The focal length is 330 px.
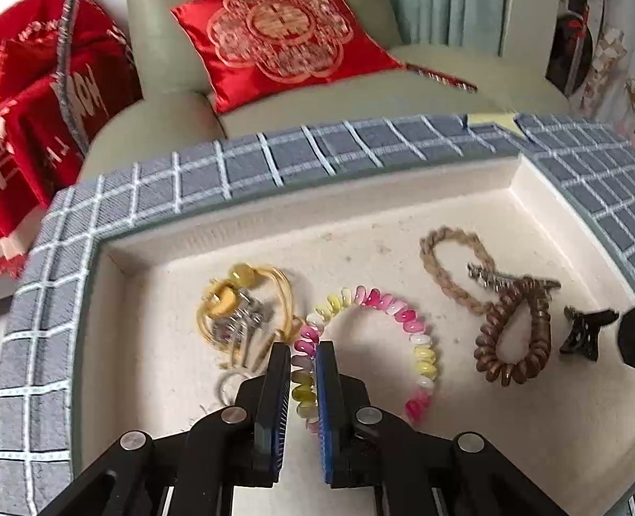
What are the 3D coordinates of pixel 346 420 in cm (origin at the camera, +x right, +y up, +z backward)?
(0.8, -4.2, -7.8)

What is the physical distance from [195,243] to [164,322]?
1.94 inches

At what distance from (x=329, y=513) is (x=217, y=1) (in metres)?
0.86

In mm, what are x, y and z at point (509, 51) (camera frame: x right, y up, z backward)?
(583, 624, -713)

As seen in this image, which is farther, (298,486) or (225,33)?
(225,33)

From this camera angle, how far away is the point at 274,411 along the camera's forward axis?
80mm

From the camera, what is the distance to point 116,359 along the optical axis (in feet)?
0.46

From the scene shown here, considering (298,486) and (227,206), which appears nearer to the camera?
(298,486)

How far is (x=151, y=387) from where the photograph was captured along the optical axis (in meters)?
0.13

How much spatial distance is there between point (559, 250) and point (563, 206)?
0.098ft

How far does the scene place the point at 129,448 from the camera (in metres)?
0.06

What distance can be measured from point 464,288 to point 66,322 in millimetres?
242

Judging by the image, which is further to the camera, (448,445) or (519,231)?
(519,231)

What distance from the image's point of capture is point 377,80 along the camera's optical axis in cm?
57.4

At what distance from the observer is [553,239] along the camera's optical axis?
7.21 inches

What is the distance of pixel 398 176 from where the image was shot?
186 mm

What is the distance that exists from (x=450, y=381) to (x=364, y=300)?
2.21 inches

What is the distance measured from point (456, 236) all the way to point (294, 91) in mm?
510

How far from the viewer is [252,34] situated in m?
0.55

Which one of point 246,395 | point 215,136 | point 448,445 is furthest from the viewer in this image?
point 215,136

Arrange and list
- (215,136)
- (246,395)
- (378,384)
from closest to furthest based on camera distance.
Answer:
(246,395), (378,384), (215,136)

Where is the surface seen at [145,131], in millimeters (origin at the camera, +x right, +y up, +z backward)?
(-262, 197, -426)

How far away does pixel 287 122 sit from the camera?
1.651 ft
